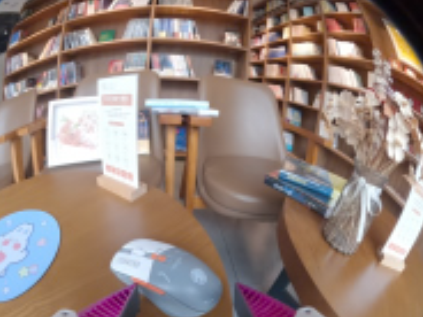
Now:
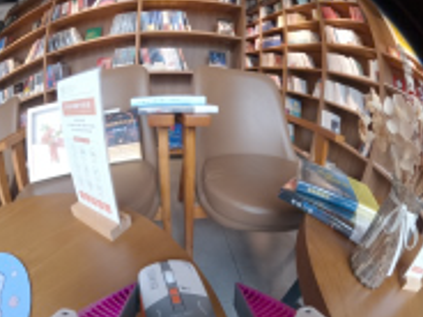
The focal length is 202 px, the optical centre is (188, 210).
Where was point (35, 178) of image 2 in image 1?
[53, 163]
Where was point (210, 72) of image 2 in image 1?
[215, 80]
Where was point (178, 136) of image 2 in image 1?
[182, 138]
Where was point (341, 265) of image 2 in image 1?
[314, 232]
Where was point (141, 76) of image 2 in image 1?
[153, 81]
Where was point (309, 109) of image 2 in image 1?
[308, 119]
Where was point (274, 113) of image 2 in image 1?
[271, 120]
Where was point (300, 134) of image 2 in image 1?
[299, 143]
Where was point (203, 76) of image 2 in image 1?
[208, 84]
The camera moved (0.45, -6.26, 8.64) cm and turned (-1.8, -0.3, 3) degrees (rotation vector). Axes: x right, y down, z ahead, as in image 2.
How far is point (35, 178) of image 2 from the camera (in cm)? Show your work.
Match in image 1: (53, 163)
Lens distortion: too large to triangulate
Depth by eye ~ 55.4 cm
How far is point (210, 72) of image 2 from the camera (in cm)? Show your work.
Match in image 1: (215, 80)
Lens distortion: too large to triangulate
Depth by eye ~ 72.9 cm
